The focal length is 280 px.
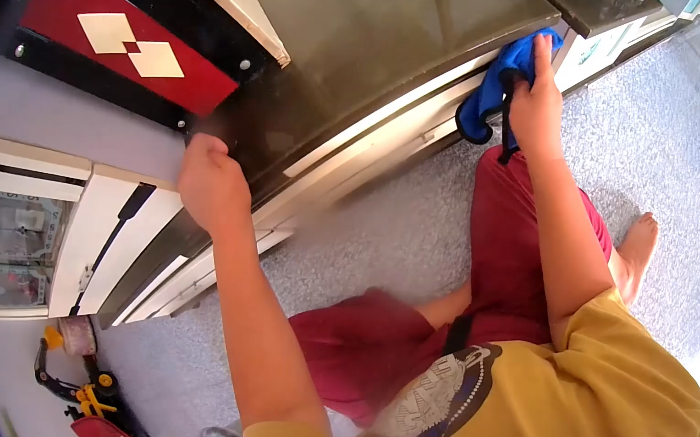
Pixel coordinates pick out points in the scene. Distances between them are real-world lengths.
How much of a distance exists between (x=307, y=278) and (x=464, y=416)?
530 millimetres

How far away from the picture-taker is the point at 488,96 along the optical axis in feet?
0.969

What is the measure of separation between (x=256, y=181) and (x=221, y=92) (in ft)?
0.439

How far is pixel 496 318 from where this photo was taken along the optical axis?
1.280ft

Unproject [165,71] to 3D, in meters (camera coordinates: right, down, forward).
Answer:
(-0.221, -0.172, 0.245)

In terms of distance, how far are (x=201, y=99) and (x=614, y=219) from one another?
86.2 centimetres

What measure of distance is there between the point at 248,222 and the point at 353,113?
0.543ft

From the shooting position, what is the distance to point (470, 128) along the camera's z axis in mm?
346

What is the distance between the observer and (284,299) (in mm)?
690

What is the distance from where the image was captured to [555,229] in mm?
259

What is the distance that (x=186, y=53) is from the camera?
9.45 inches

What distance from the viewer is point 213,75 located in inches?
11.52

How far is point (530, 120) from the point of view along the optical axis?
25.4 cm

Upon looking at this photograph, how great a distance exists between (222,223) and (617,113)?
91.9 centimetres

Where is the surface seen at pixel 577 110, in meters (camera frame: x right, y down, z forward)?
(0.564, -0.281, 0.499)

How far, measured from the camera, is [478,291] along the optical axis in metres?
0.464

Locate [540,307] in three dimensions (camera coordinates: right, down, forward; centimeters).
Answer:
(30.7, 14.6, 36.5)
